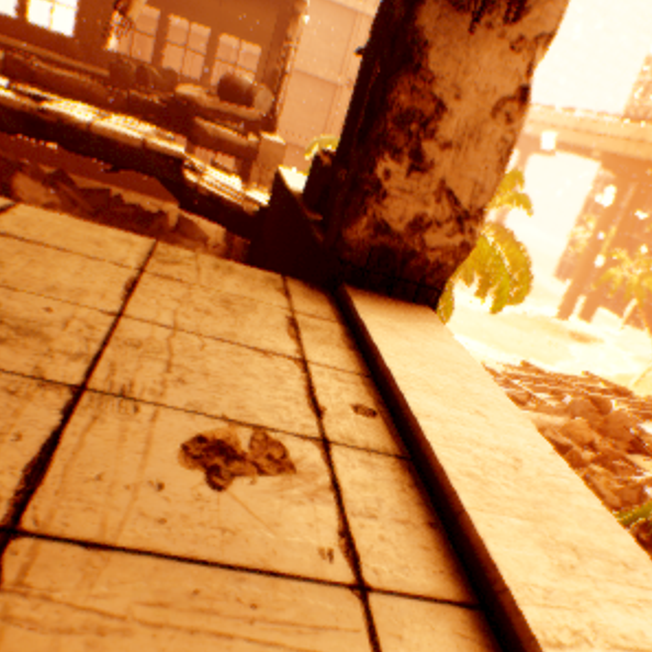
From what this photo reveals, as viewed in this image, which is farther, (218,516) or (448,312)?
(448,312)

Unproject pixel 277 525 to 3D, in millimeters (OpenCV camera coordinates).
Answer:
(-88, 369, 1247)

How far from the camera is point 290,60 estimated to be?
14.0 metres

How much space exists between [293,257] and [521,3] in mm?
2537

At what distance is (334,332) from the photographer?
8.53ft

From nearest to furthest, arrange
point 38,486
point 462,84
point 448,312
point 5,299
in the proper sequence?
1. point 38,486
2. point 5,299
3. point 462,84
4. point 448,312

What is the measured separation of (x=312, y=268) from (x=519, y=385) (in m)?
37.0

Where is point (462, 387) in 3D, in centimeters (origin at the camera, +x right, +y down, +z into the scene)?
(43, 20, 219)

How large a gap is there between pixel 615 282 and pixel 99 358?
241 ft

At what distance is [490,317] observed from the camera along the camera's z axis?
74851mm

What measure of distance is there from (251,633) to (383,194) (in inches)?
89.4

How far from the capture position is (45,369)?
159 cm

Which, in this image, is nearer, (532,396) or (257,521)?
(257,521)

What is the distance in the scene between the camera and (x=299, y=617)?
1018 mm

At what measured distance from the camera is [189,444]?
1.45 metres

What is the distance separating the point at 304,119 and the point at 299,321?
34.1 metres

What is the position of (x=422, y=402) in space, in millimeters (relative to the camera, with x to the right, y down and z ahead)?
(271, 223, 1934)

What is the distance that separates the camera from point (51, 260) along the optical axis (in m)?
2.40

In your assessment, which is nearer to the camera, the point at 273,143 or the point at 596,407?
the point at 273,143

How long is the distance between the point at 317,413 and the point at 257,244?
6.36 m

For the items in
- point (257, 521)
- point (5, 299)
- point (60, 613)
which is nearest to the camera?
point (60, 613)

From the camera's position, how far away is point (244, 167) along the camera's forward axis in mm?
17567

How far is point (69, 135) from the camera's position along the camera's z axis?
7.78 metres
